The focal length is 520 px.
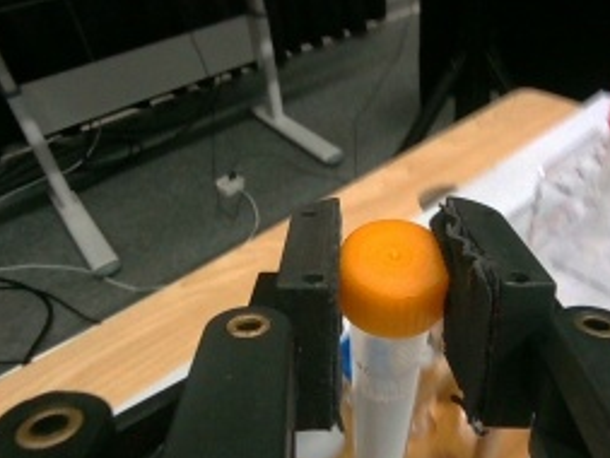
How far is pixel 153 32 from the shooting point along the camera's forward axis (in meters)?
1.833

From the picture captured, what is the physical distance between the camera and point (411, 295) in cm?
9.0

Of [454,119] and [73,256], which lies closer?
[73,256]

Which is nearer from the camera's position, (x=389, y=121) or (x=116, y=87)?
(x=116, y=87)

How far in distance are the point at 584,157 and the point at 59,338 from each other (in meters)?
1.190

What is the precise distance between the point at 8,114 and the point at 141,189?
59.7 centimetres

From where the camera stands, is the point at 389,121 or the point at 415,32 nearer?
the point at 389,121

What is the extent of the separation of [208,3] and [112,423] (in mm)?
2045

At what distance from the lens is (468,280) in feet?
0.274

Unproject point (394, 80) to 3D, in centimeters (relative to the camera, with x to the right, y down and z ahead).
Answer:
(35.8, -59.3, 206.7)

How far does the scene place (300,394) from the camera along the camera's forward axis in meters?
0.080

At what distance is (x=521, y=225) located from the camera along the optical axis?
411 millimetres

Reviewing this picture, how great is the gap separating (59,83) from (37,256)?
1.576 ft

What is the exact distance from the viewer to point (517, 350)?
0.247ft

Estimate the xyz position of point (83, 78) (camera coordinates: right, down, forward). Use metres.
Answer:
(-0.621, -0.424, 1.506)

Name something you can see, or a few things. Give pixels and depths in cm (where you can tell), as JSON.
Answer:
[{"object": "clear tube", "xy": [386, 401]}, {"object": "wooden rack", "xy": [459, 444], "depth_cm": 26.4}]

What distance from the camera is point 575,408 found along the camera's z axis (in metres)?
0.062

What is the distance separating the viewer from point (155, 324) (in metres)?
0.405
